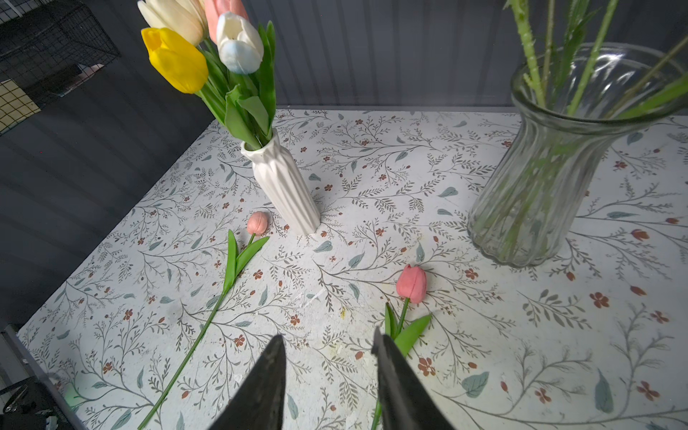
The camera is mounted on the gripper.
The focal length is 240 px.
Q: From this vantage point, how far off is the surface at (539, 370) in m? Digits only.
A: 0.253
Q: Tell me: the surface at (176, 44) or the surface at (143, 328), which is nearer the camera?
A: surface at (176, 44)
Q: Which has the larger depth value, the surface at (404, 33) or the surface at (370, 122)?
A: surface at (370, 122)
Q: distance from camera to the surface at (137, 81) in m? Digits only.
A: 0.620
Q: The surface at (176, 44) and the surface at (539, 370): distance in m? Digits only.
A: 0.428
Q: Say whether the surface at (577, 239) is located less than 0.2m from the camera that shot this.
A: No
